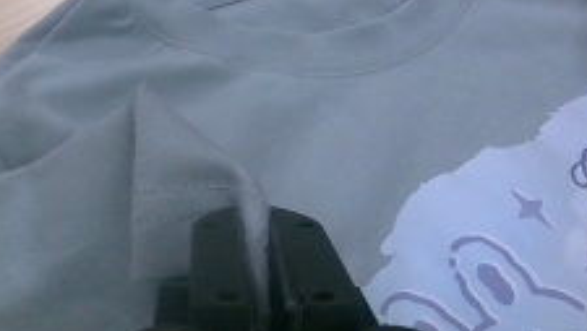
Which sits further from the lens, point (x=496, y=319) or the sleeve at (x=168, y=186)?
Point (x=496, y=319).
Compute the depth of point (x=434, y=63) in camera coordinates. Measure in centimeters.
23.2 cm.
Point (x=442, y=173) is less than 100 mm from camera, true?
No.
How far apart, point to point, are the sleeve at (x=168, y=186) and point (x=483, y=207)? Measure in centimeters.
11.7 cm.
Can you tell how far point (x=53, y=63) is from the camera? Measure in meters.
0.196 m.
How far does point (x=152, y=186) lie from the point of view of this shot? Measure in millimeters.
127 mm.
